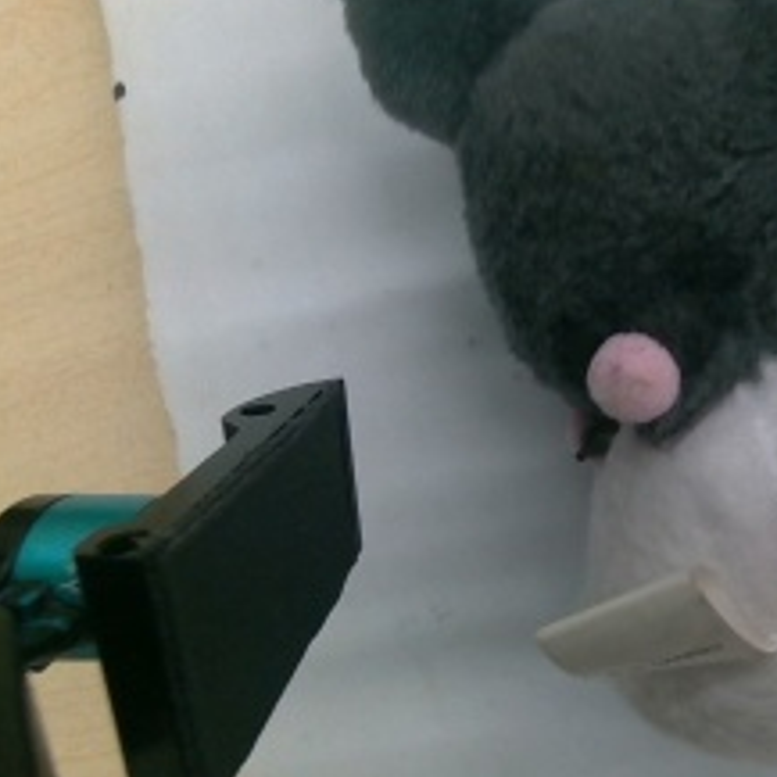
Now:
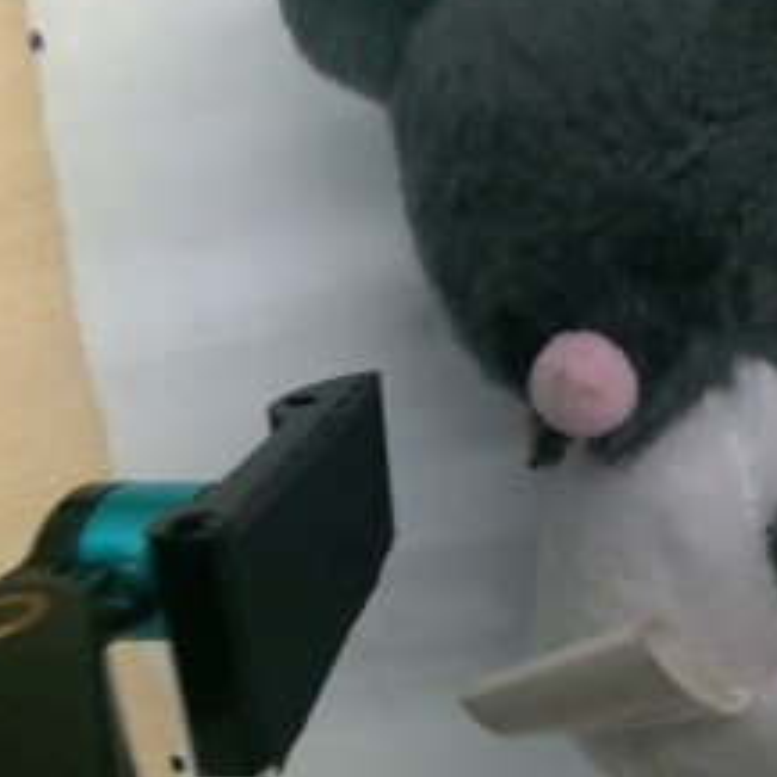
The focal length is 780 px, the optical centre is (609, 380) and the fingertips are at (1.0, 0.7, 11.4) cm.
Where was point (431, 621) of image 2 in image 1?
[473, 612]
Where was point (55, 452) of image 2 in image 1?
[119, 464]
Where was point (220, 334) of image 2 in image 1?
[282, 351]
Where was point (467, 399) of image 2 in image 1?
[512, 404]
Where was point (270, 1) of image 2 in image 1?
[351, 57]
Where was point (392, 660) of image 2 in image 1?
[435, 651]
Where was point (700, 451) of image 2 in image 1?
[734, 434]
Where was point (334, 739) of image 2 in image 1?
[379, 731]
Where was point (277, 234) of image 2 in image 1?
[338, 260]
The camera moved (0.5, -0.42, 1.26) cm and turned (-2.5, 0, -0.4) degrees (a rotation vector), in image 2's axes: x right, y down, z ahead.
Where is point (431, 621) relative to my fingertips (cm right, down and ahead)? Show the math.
Same point in image 1: (473, 612)
Lens distortion: small
With the camera's turn undone = (473, 612) rotated by (2.5, 0, 0.4) degrees = (473, 574)
Shift in y = 574 - 621 = -47 px
Pixels from centre = 574 - 380 = 194 px
Depth = (focal length × move down - pixels from centre × move ahead) / shift = (780 × (-0.42) - 194 × 1.26) / (-47) = (-327.6 - 244.44) / (-47) = -572.04 / (-47) = 12.2 cm
Right of the camera = (x - centre x) × depth / focal length = (431 - 609) × 12.2 / 780 = -2.8 cm
Down from the camera = (y - centre y) × depth / focal length = (621 - 380) × 12.2 / 780 = 3.8 cm
Offset = (right, down, depth) - fingertips = (-2.8, 3.8, 12.2) - (1.0, 0.7, 11.4) = (-3.8, 3.1, 0.8) cm
Would closing now pinch that exact spot? no
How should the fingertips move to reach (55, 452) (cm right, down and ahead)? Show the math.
Same point in image 1: (119, 464)
Lens distortion: small
With the camera's turn undone = (119, 464) rotated by (2.5, 0, 0.4) degrees = (120, 426)
Shift in x = 120 - 55 = 65 px
Pixels from centre = 120 - 609 = -489 px
Depth = (focal length × move right - pixels from centre × move ahead) / shift = (780 × 0.5 - (-489) × 1.26) / 65 = (390 - (-616.14)) / 65 = 1006.14 / 65 = 15.5 cm
Right of the camera = (x - centre x) × depth / focal length = (55 - 609) × 15.5 / 780 = -11.0 cm
Down from the camera = (y - centre y) × depth / focal length = (452 - 380) × 15.5 / 780 = 1.4 cm
Offset = (right, down, depth) - fingertips = (-11.0, 1.4, 15.5) - (1.0, 0.7, 11.4) = (-12.0, 0.7, 4.1) cm
Would closing now pinch that exact spot? no
